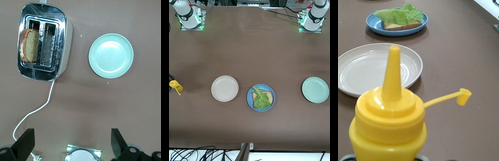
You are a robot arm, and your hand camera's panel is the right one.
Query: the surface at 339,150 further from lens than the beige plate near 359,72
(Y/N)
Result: N
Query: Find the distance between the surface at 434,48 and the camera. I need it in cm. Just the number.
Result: 55.6
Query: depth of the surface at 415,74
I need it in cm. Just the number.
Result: 43.2
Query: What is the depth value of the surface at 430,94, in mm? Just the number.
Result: 411
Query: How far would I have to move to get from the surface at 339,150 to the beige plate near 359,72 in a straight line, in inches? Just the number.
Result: 7.5
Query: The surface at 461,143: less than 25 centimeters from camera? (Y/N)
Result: N
